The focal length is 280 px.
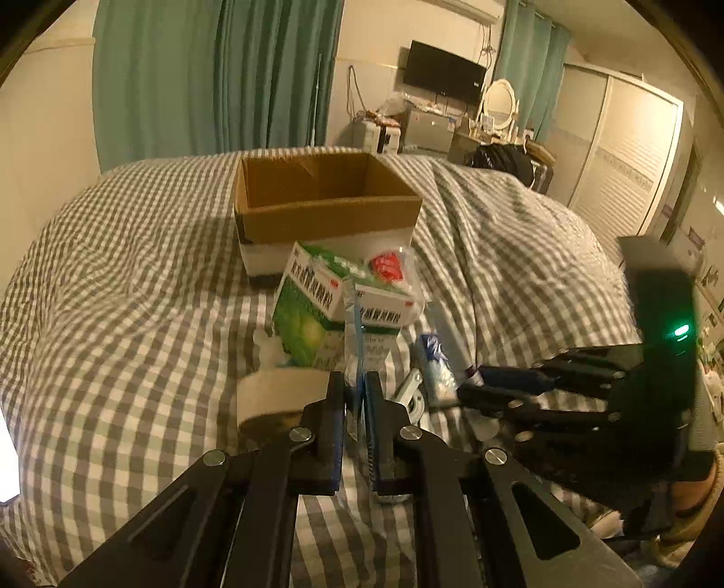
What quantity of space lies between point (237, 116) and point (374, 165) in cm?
208.5

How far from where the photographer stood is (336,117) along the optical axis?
6.171 ft

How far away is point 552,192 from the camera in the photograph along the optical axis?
6.797ft

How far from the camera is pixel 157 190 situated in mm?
451

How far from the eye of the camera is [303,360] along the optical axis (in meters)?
0.205

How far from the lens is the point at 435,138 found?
1750 millimetres

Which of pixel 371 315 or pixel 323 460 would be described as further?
pixel 371 315

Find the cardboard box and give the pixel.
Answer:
[326,199]

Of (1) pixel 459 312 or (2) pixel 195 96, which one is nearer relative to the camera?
(1) pixel 459 312

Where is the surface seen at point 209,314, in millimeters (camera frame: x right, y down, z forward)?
(-151, 6, 271)

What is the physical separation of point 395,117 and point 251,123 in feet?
3.803

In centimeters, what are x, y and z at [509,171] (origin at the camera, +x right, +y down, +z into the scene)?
(86.4, -75.2, 120.6)

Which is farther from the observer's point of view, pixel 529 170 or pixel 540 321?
pixel 529 170

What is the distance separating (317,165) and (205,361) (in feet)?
1.131

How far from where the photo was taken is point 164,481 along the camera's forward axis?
0.110 m

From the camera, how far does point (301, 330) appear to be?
8.32 inches

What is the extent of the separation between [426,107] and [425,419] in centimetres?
230.9

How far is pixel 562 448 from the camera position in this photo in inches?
3.54
